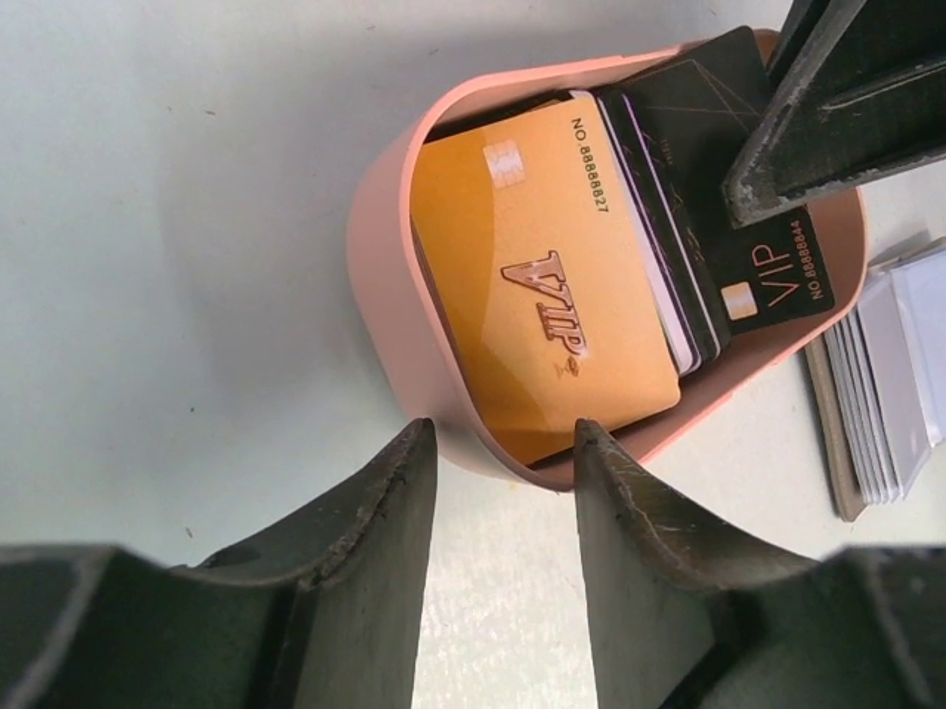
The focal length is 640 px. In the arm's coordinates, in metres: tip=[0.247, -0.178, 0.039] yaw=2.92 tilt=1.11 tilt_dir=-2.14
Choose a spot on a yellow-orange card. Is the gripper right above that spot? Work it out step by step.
Yellow-orange card: at (546, 279)
Going straight down, the gripper lands at: (489, 432)
Offset right in the image ≈ 0.012 m
Offset up in the image ≈ 0.038 m
Image right, in the arm's axes = (cos(yaw), sin(yaw)) = (cos(2.92), sin(2.92)) = (-0.976, 0.220)
Image up, in the arm's axes = (-sin(yaw), cos(yaw)) = (-0.220, -0.976)
Move = offset right × image right + offset up × image up = 0.012 × (-0.976, 0.220) + 0.038 × (-0.220, -0.976) = (-0.020, -0.034) m
New position = tip + move = (0.247, -0.178) + (-0.020, -0.034) = (0.227, -0.212) m
Distance to move = √((-0.020)² + (-0.034)²) = 0.039 m
Lined up (within 0.02 m)? 0.039 ≥ 0.02, so no
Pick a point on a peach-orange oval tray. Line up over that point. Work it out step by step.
Peach-orange oval tray: at (383, 266)
Going straight down, the gripper lands at: (489, 432)
Offset right in the image ≈ -0.031 m
Offset up in the image ≈ 0.035 m
Image right, in the arm's axes = (cos(yaw), sin(yaw)) = (cos(2.92), sin(2.92)) = (-0.976, 0.220)
Image up, in the arm's axes = (-sin(yaw), cos(yaw)) = (-0.220, -0.976)
Move = offset right × image right + offset up × image up = -0.031 × (-0.976, 0.220) + 0.035 × (-0.220, -0.976) = (0.023, -0.041) m
New position = tip + move = (0.247, -0.178) + (0.023, -0.041) = (0.270, -0.219) m
Distance to move = √(0.023² + (-0.041)²) = 0.047 m
Lined up to begin with (within 0.02 m)? 0.047 ≥ 0.02, so no
